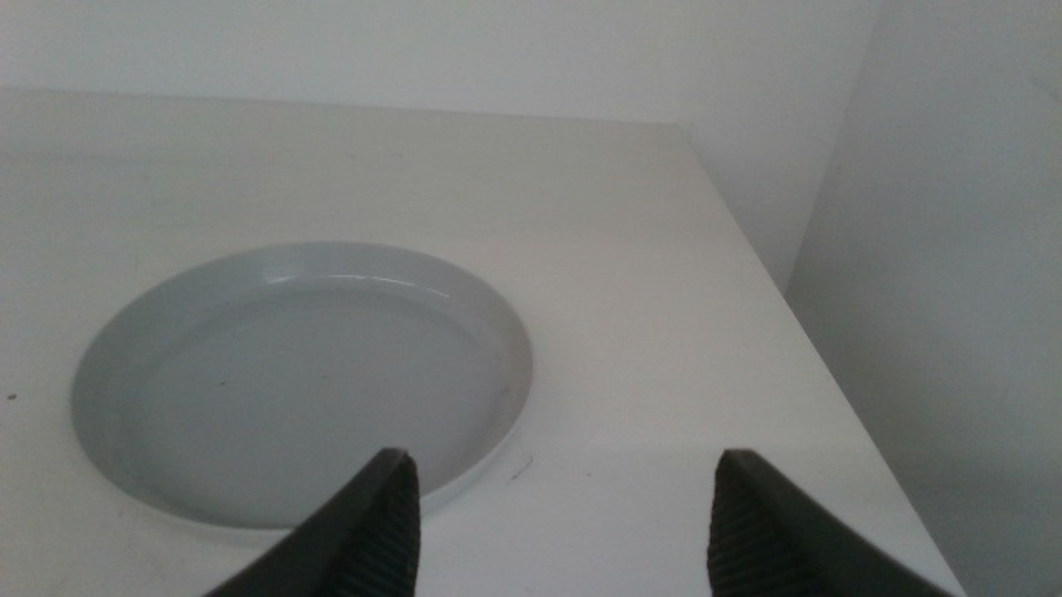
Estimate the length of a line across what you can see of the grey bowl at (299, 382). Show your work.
True size ≈ 18.5 cm
Edges: (76, 437), (522, 327)
Size in the image = √((522 − 76)² + (437 − 327)²) = 459 px
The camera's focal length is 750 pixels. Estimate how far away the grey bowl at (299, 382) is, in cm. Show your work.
Depth = focal length × true size ÷ size in the image = 750 × 18.5 ÷ 459 = 30.2 cm
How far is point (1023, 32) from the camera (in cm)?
44.9
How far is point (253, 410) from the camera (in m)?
0.318
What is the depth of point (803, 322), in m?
0.717
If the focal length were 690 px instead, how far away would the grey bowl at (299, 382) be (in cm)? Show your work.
Depth = focal length × true size ÷ size in the image = 690 × 18.5 ÷ 459 = 27.8 cm
